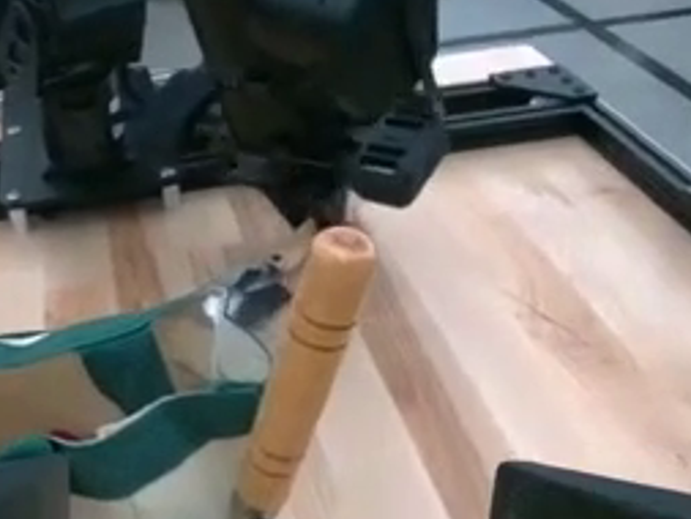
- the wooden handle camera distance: 8.8 inches.
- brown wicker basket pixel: No brown wicker basket in this image.
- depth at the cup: No cup in view.
